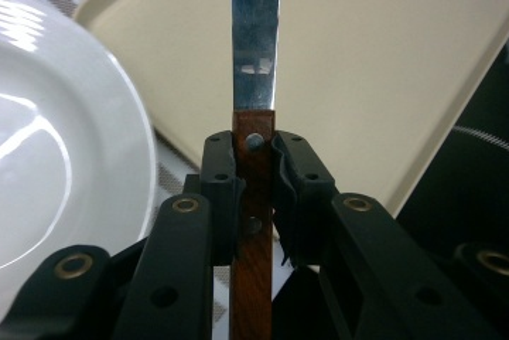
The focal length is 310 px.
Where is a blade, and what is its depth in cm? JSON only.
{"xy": [250, 51], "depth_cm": 9.0}
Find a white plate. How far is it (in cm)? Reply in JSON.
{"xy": [43, 145], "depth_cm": 18.7}
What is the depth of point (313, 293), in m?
0.217
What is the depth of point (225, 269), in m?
0.210
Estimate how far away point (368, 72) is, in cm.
26.5
